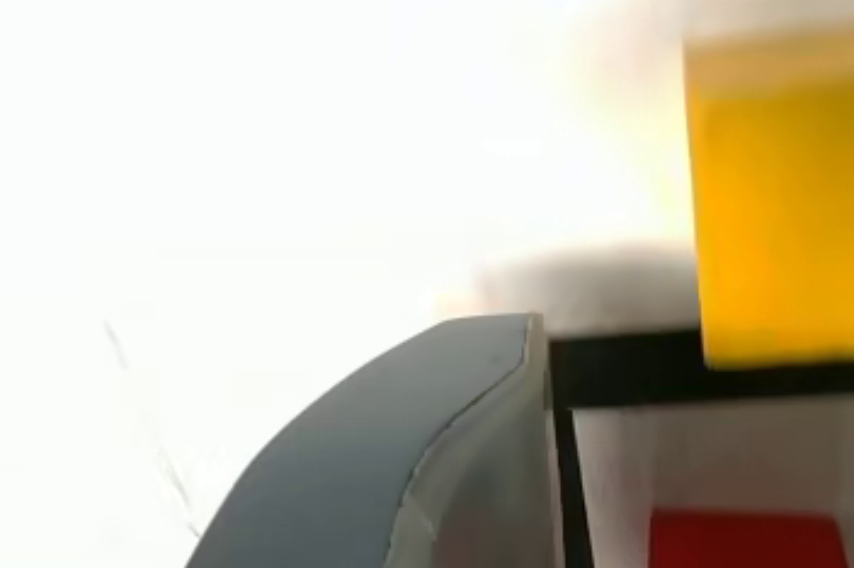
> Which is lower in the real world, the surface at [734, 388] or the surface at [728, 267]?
surface at [734, 388]
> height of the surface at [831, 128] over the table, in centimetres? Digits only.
4.0
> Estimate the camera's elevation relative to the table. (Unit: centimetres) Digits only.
17.0
